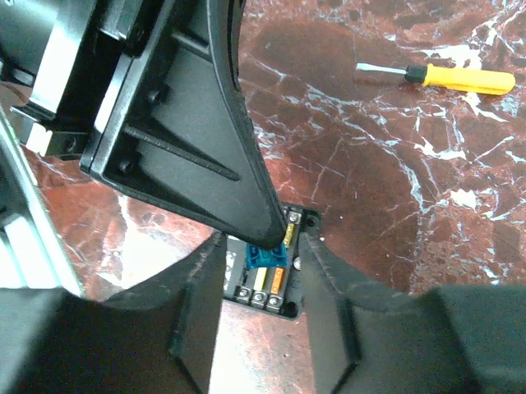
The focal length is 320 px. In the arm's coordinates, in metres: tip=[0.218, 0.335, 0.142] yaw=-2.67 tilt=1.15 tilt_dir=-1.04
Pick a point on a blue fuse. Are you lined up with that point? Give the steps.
Blue fuse: at (260, 258)
Where the gripper would land, going straight down: (252, 238)
Gap right in the image: about 0.003 m
Gap up in the image: about -0.008 m
Image right, in the arm's axes = (cos(yaw), sin(yaw)) = (cos(-2.67), sin(-2.67)) = (-0.891, -0.454)
Image up, in the arm's axes = (-sin(yaw), cos(yaw)) = (0.454, -0.891)
Move = gap right * image right + gap up * image up = 0.003 * (-0.891, -0.454) + (-0.008) * (0.454, -0.891) = (-0.006, 0.006) m
Target = tip + move = (0.218, 0.335) + (-0.006, 0.006) = (0.212, 0.341) m
Distance to move = sqrt((-0.006)^2 + 0.006^2) = 0.008 m
Lined up (within 0.02 m)? 0.008 < 0.02, so yes
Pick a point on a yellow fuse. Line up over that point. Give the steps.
Yellow fuse: at (258, 282)
Where the gripper would land, going straight down: (252, 238)
Gap right in the image: about -0.011 m
Gap up in the image: about -0.018 m
Image right, in the arm's axes = (cos(yaw), sin(yaw)) = (cos(-2.67), sin(-2.67)) = (-0.891, -0.454)
Image up, in the arm's axes = (-sin(yaw), cos(yaw)) = (0.454, -0.891)
Move = gap right * image right + gap up * image up = -0.011 * (-0.891, -0.454) + (-0.018) * (0.454, -0.891) = (0.002, 0.021) m
Target = tip + move = (0.218, 0.335) + (0.002, 0.021) = (0.220, 0.356) m
Distance to move = sqrt(0.002^2 + 0.021^2) = 0.021 m
Lined up to begin with (within 0.02 m)? 0.021 >= 0.02, so no
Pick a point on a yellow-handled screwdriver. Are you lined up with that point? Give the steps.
Yellow-handled screwdriver: at (466, 80)
Where the gripper would land, going straight down: (252, 238)
Gap right in the image: about 0.165 m
Gap up in the image: about 0.150 m
Image right, in the arm's axes = (cos(yaw), sin(yaw)) = (cos(-2.67), sin(-2.67)) = (-0.891, -0.454)
Image up, in the arm's axes = (-sin(yaw), cos(yaw)) = (0.454, -0.891)
Move = gap right * image right + gap up * image up = 0.165 * (-0.891, -0.454) + 0.150 * (0.454, -0.891) = (-0.079, -0.209) m
Target = tip + move = (0.218, 0.335) + (-0.079, -0.209) = (0.139, 0.126) m
Distance to move = sqrt((-0.079)^2 + (-0.209)^2) = 0.223 m
Lined up (within 0.02 m)? 0.223 >= 0.02, so no
